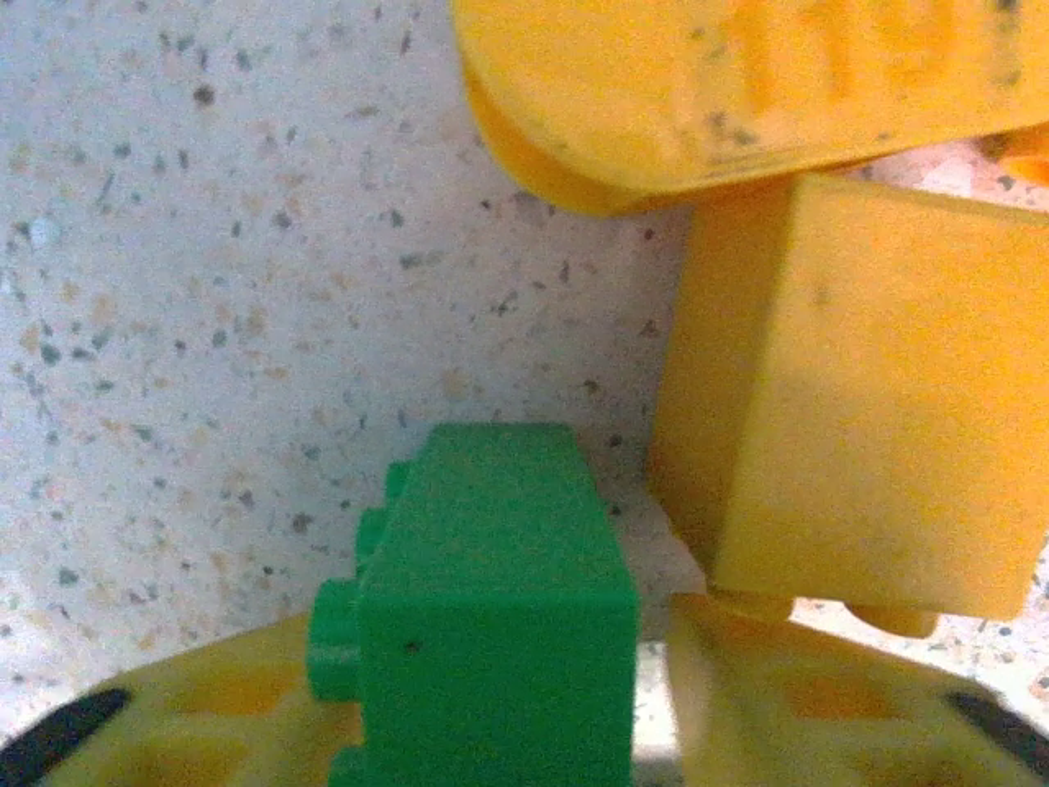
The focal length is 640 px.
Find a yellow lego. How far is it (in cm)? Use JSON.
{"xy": [849, 435], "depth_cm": 5.8}
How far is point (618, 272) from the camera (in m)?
0.085
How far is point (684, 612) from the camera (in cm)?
8.0
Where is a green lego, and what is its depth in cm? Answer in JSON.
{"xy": [482, 638], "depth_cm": 4.7}
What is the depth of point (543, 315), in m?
0.086
